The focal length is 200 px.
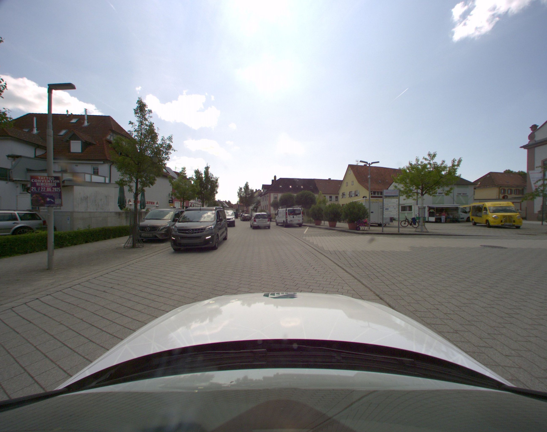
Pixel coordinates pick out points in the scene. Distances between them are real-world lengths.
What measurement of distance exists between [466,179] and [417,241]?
35.2 meters

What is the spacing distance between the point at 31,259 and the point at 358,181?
155 ft

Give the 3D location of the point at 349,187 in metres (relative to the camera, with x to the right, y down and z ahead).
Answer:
(17.08, -6.41, 48.58)

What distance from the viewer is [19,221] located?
10.6m

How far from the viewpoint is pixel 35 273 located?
5.56 m

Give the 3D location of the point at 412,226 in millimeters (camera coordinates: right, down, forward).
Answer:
(13345, 1125, 20223)

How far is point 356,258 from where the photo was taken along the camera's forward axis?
685 centimetres

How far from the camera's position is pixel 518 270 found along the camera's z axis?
5.25 m

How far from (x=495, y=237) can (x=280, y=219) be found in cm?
1602

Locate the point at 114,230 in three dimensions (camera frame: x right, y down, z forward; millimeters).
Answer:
(-10111, 990, 12715)

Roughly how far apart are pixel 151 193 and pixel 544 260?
36556 millimetres

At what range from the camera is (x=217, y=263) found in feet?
21.4

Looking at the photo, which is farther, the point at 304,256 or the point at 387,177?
the point at 387,177

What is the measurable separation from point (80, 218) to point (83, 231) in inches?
51.9

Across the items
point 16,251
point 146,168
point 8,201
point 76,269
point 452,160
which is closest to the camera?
point 76,269

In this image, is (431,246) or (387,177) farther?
(387,177)

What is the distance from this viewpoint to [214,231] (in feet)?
29.9

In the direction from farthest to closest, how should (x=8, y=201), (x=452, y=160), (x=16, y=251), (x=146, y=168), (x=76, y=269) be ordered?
(x=8, y=201) > (x=452, y=160) > (x=146, y=168) > (x=16, y=251) > (x=76, y=269)

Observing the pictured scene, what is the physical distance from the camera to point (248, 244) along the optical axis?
35.2 ft

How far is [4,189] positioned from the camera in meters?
19.1

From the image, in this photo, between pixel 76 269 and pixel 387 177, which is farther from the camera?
pixel 387 177

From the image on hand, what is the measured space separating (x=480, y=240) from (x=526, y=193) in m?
9.32

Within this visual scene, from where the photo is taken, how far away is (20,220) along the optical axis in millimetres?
10629
